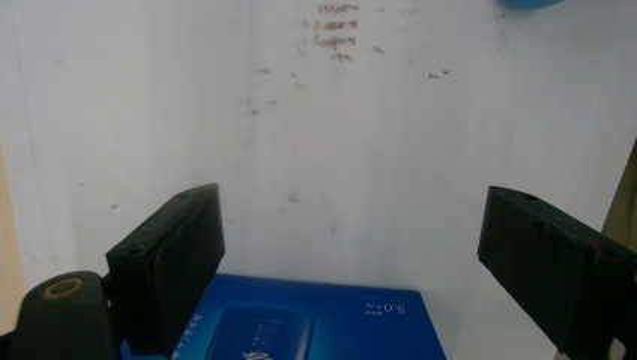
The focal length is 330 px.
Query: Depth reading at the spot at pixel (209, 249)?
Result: 3.5 inches
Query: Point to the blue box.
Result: (301, 321)
